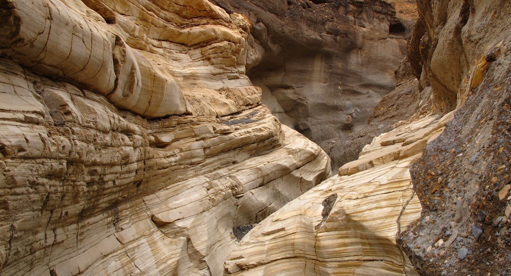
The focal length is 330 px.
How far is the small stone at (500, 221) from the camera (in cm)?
225.2
